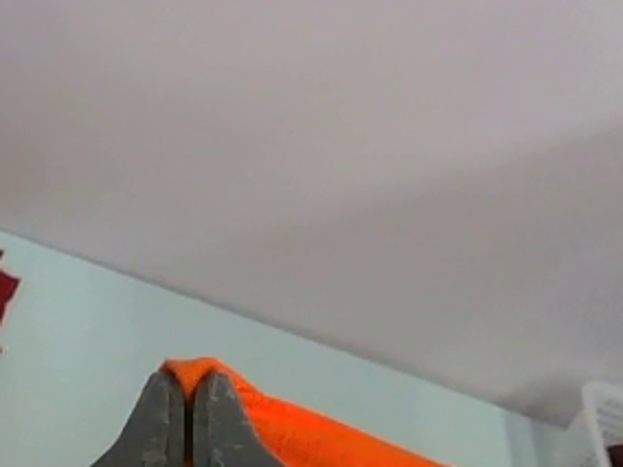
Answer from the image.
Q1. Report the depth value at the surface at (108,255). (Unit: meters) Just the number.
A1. 0.868

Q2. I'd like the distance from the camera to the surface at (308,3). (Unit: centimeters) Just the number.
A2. 68.3

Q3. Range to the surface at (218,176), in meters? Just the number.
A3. 0.801

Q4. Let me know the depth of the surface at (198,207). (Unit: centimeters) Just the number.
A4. 82.7

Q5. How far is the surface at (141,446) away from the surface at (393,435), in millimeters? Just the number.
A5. 864

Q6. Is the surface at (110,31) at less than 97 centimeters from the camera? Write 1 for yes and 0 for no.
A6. 1

